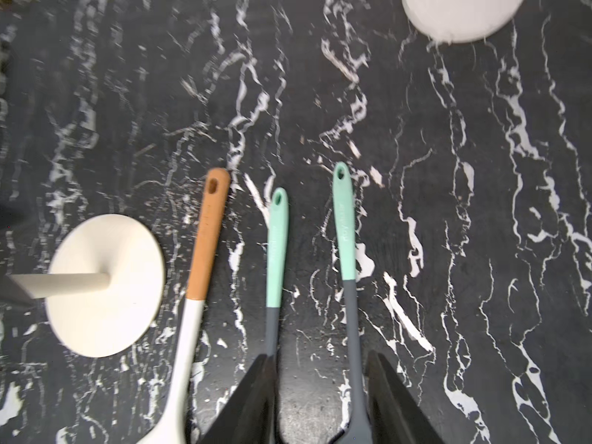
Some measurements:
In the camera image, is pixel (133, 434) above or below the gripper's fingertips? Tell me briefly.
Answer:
In the camera image, pixel (133, 434) is below the gripper's fingertips.
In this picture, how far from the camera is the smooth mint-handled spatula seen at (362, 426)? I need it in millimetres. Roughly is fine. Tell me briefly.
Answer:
About 207 millimeters.
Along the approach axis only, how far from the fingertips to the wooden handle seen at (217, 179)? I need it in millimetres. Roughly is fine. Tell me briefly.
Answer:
181 millimeters forward.
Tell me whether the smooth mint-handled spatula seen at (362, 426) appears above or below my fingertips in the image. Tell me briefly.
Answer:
The smooth mint-handled spatula seen at (362, 426) appears below the fingertips in the image.
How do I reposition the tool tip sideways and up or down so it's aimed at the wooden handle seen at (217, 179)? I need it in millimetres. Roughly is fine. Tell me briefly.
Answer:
Translate 108 millimeters left and 14 millimeters up.
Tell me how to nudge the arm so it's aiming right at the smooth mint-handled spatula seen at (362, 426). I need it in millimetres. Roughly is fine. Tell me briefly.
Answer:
Shift it 34 millimeters right and 145 millimeters down.
